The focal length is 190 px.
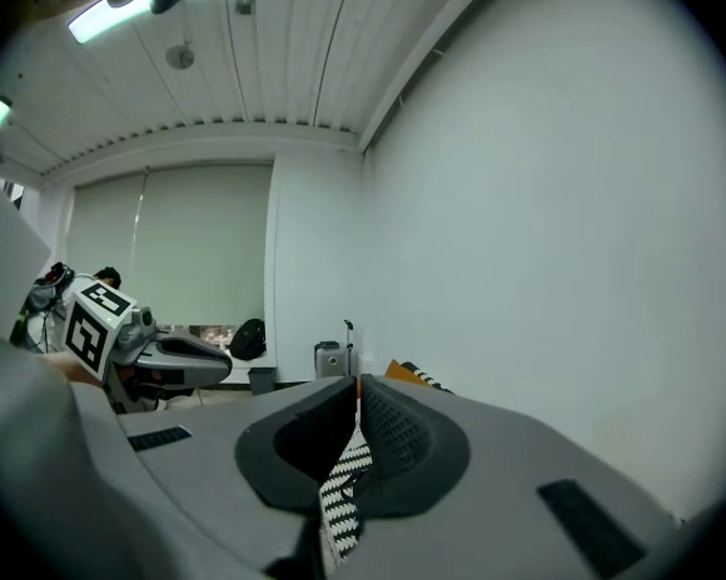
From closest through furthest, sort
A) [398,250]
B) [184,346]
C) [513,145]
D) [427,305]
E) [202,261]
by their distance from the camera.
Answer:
[184,346] → [513,145] → [427,305] → [398,250] → [202,261]

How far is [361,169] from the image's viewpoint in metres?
2.182

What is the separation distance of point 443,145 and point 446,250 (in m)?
0.695

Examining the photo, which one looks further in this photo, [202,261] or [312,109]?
[202,261]

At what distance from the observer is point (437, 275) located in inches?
44.36

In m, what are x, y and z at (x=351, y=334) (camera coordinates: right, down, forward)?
(-0.138, 0.525, 2.212)

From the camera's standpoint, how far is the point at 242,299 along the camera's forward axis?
2031 millimetres

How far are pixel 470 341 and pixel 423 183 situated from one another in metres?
1.077

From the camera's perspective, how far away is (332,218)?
209.9cm

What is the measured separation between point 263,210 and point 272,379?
1949 millimetres

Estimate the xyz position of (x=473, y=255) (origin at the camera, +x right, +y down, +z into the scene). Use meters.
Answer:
(0.552, -0.168, 0.868)

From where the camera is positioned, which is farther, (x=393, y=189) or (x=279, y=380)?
(x=279, y=380)

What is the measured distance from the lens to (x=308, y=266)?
204.8 centimetres

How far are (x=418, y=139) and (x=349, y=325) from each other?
1.896m

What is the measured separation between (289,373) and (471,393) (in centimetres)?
189.9

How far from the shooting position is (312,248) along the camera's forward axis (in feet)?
6.724

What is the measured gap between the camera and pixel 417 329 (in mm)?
1304

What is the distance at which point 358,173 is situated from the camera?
7.136 feet

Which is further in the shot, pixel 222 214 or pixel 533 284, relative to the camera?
pixel 222 214

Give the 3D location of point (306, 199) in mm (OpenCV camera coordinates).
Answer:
(-652, -1043, 2004)

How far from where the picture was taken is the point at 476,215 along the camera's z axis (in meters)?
0.837

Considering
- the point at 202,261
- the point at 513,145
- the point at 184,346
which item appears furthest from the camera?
the point at 202,261

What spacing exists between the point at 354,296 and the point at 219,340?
1.769 meters
